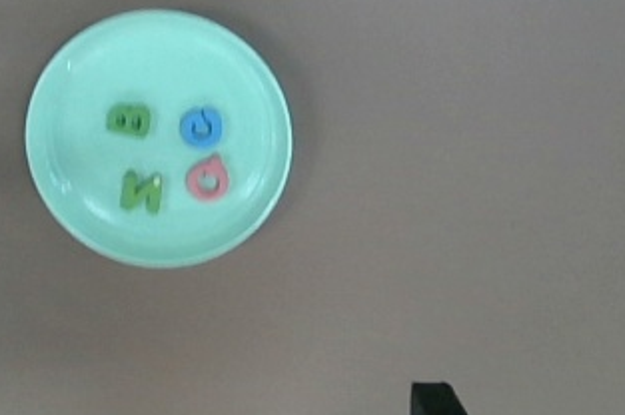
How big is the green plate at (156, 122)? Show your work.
Physical span ≈ 19.6 cm
Edges: (26, 138), (290, 138)
Span in the image = 290 − 26 = 264 px
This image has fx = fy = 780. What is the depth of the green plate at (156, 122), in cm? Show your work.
Distance from the camera = focal length × physical span / span in the image = 780 × 19.6 / 264 = 57.9 cm
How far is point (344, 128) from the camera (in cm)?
59.5
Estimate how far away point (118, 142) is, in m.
0.597
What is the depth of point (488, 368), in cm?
64.9
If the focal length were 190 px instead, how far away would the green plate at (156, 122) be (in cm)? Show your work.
Distance from the camera = focal length × physical span / span in the image = 190 × 19.6 / 264 = 14.1 cm
